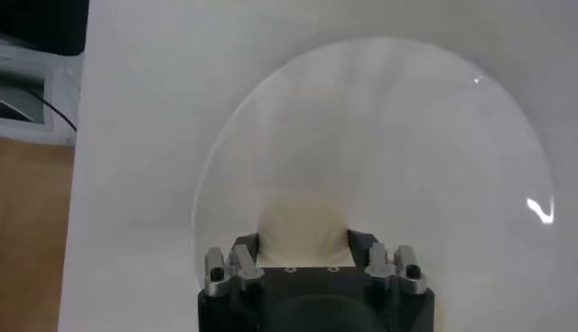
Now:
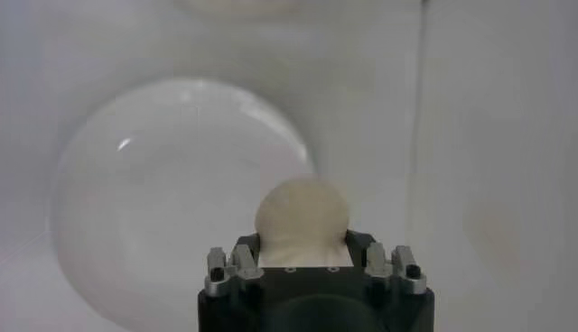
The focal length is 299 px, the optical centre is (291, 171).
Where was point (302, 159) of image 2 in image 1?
[534, 165]
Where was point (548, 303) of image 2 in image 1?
out of view
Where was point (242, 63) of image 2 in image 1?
[446, 20]
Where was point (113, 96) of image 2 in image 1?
[274, 67]
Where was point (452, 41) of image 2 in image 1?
out of view
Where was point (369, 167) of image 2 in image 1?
out of view
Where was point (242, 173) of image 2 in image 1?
[438, 182]
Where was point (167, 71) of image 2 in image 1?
[344, 31]
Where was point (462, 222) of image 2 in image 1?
out of view
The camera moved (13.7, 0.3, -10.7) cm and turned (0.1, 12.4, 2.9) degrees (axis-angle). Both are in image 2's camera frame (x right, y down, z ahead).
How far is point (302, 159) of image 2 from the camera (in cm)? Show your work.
In image 1: (534, 165)
Lens distortion: small
Corrected for the turn = (534, 165) rotated by (-0.1, -12.4, -2.9) degrees = (441, 157)
Shift in x = 441 - 302 = 139 px
Pixels from centre = 441 - 291 = 150 px
Depth = (focal length * move right - pixels from centre * move ahead) / shift = (299 * 13.7 - 150 * (-10.7)) / 139 = (4096.3 - (-1605)) / 139 = 5701.3 / 139 = 41.0 cm
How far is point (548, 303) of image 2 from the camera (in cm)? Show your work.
In image 1: out of view, so can't triangulate
Estimated depth: about 61.9 cm
